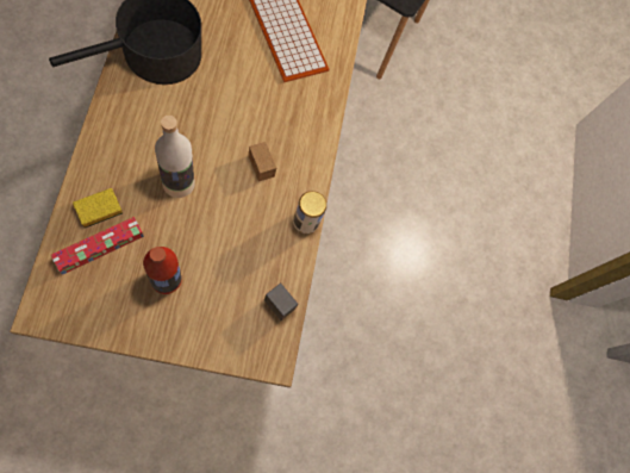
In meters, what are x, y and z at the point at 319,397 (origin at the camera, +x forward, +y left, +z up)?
(2.283, -0.019, -0.608)

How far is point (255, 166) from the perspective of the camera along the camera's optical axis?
4.897ft

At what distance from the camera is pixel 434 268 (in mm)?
2516

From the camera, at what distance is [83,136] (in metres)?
1.488

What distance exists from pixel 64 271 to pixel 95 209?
0.508 feet

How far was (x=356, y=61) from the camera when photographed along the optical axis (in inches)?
109.41

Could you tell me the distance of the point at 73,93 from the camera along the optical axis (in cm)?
252.3

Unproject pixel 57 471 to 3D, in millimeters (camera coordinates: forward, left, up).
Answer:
(2080, 873, -797)

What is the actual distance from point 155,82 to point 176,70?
0.075 m

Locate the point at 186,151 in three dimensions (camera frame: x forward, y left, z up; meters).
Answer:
(1.297, 0.271, 0.178)

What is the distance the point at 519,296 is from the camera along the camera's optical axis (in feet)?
8.317

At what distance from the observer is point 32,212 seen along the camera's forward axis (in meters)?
2.346

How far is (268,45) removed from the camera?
5.378 ft

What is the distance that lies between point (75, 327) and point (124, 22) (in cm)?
75.2

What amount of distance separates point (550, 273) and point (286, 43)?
160.2 centimetres

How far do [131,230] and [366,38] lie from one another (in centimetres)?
181.4

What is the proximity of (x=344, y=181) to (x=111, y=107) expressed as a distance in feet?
4.047

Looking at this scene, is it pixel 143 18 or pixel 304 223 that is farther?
pixel 143 18

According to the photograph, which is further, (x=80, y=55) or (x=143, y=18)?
(x=143, y=18)

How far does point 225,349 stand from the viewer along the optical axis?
4.519ft
